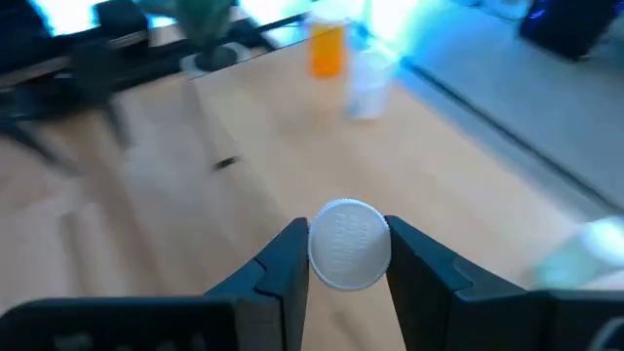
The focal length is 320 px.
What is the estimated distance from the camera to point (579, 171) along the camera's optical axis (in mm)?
1423

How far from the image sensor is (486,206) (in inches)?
10.13

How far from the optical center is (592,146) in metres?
1.526

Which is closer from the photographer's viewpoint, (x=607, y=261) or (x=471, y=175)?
(x=607, y=261)

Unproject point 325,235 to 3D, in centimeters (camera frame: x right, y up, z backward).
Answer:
(0.3, -1.7, -9.4)

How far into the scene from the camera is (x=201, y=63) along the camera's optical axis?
476mm

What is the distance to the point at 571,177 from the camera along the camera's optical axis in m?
1.405

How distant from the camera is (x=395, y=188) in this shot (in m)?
0.265

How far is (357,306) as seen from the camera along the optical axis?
0.347m

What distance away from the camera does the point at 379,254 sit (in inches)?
3.68

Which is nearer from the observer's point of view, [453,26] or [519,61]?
[519,61]

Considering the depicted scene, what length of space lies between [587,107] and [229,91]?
2090 mm

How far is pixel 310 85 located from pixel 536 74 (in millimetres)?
2058

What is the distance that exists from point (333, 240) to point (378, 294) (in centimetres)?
29.3

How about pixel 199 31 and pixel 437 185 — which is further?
pixel 199 31

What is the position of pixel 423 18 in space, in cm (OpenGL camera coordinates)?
(74.9, 111.1, -219.9)

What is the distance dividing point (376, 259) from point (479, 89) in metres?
1.931

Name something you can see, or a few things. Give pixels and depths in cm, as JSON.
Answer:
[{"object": "white-capped orange pill bottle", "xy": [328, 51], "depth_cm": 33.1}]
